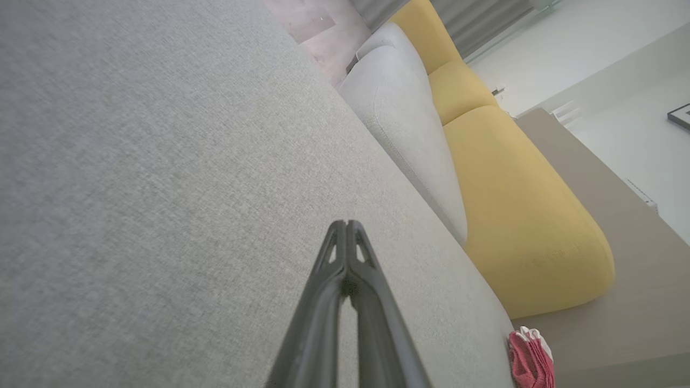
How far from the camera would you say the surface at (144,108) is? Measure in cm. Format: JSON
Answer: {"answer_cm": 14.8}
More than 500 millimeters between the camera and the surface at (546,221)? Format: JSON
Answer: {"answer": true}
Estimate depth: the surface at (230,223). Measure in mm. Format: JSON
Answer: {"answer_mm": 160}
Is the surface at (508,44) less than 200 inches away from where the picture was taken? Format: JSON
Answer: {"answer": true}
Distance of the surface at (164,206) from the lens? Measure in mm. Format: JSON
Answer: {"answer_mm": 137}
